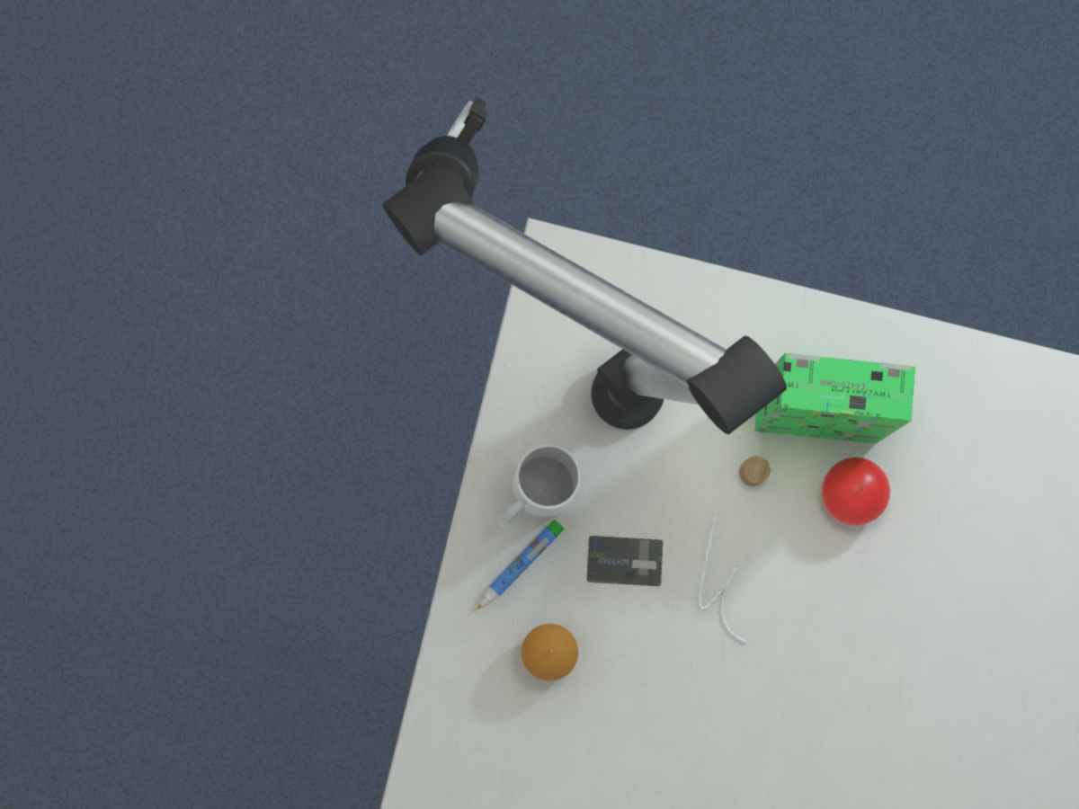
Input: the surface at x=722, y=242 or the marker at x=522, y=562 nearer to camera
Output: the marker at x=522, y=562
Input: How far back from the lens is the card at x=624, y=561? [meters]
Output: about 2.91 meters
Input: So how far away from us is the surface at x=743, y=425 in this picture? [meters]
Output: about 2.94 meters
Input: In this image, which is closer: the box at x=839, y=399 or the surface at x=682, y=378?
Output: the surface at x=682, y=378
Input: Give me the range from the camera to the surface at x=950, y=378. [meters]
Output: about 2.96 meters
